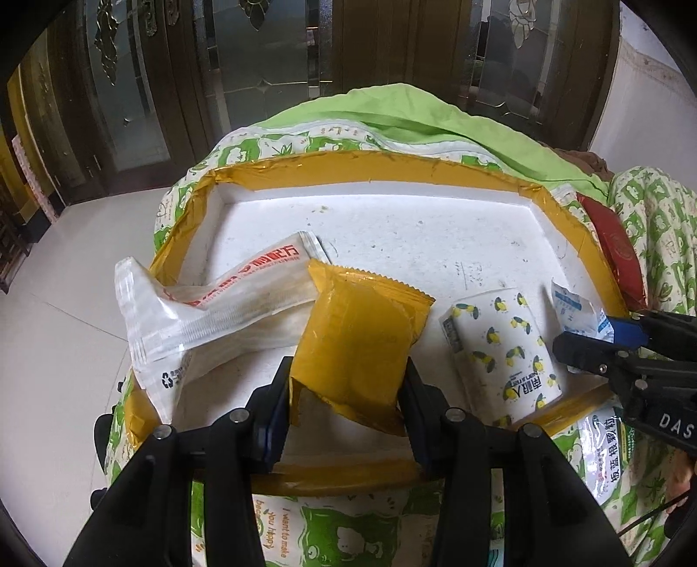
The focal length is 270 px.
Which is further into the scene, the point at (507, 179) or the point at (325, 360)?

the point at (507, 179)

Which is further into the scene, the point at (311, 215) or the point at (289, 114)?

the point at (289, 114)

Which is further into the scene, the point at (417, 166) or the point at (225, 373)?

the point at (417, 166)

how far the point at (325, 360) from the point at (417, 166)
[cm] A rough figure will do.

17 centimeters

